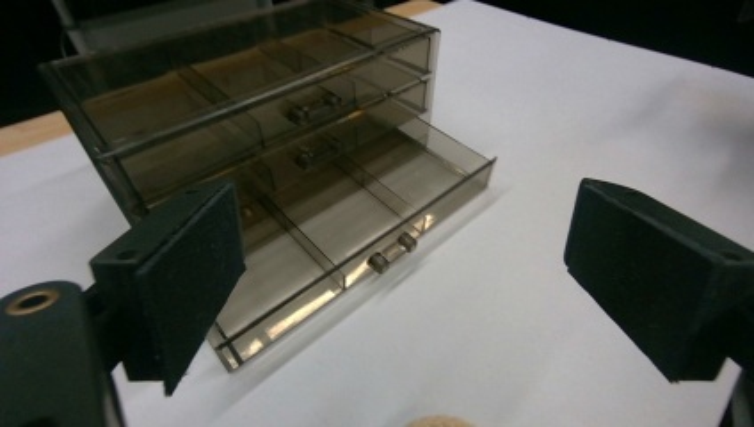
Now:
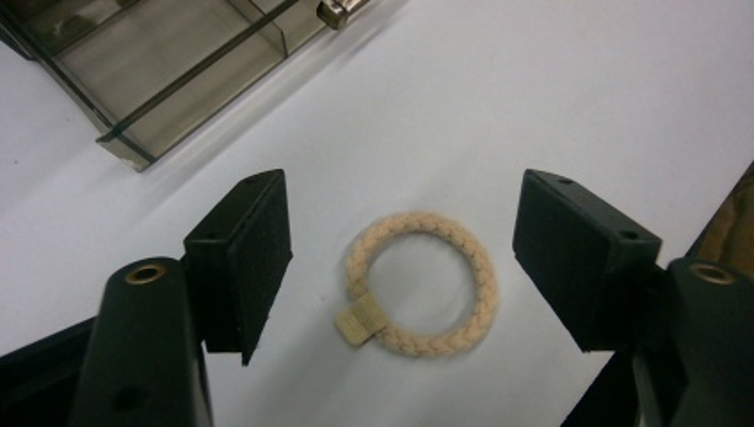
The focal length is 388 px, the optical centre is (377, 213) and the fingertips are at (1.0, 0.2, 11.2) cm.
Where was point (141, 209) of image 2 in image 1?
[225, 402]
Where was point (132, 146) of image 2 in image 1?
[233, 353]
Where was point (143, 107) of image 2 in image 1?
[246, 328]
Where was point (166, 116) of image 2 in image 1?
[259, 332]
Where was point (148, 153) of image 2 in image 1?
[240, 358]
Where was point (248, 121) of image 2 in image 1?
[312, 336]
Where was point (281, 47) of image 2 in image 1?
[342, 285]
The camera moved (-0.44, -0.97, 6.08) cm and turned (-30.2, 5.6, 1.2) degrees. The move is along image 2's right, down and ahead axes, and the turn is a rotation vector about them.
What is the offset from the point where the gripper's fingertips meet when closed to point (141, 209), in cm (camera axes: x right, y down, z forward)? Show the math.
Same point in image 1: (225, 402)
Lens distortion: small
Corrected for the turn = (225, 402) rotated by (30.2, -5.6, -1.2) degrees = (199, 190)
Disparity in x = 199 - 141 = 58 px
Pixels from centre = 199 - 377 = -178 px
Depth = (focal length * move right - pixels from centre * move ahead) / disparity = (388 * (-0.44) - (-178) * 6.08) / 58 = (-170.72 - (-1082.24)) / 58 = 911.52 / 58 = 15.7 cm
Right of the camera = (x - centre x) * depth / focal length = (141 - 377) * 15.7 / 388 = -9.5 cm
Down from the camera = (y - centre y) * depth / focal length = (209 - 213) * 15.7 / 388 = -0.2 cm
From the fingertips = (right, down, depth) - fingertips = (-9.5, -0.2, 15.7) - (1.0, 0.2, 11.2) = (-10.5, -0.4, 4.5) cm
Would closing now pinch that exact spot? no
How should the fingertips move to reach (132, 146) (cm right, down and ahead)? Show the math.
Same point in image 1: (233, 353)
Lens distortion: small
Corrected for the turn = (233, 353) rotated by (30.2, -5.6, -1.2) degrees = (196, 147)
Disparity in x = 196 - 132 = 64 px
Pixels from centre = 196 - 377 = -181 px
Depth = (focal length * move right - pixels from centre * move ahead) / disparity = (388 * (-0.44) - (-181) * 6.08) / 64 = (-170.72 - (-1100.48)) / 64 = 929.76 / 64 = 14.5 cm
Right of the camera = (x - centre x) * depth / focal length = (132 - 377) * 14.5 / 388 = -9.2 cm
Down from the camera = (y - centre y) * depth / focal length = (146 - 213) * 14.5 / 388 = -2.5 cm
From the fingertips = (right, down, depth) - fingertips = (-9.2, -2.5, 14.5) - (1.0, 0.2, 11.2) = (-10.2, -2.7, 3.3) cm
Would closing now pinch that exact spot? no
